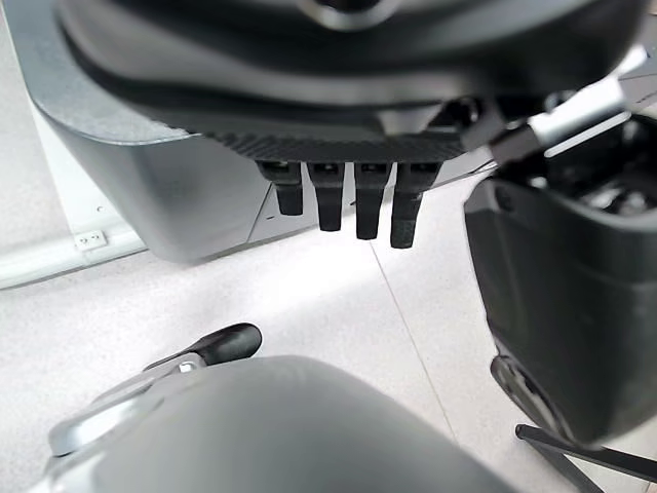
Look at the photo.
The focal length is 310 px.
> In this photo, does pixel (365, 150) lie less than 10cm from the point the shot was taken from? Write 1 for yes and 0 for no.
1
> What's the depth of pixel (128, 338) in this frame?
Its depth is about 51.4cm.
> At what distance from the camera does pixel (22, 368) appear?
Looks like 46.6cm.
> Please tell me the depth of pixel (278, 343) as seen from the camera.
Pixel (278, 343) sits about 58.2cm away.
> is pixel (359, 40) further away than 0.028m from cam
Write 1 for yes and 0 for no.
1
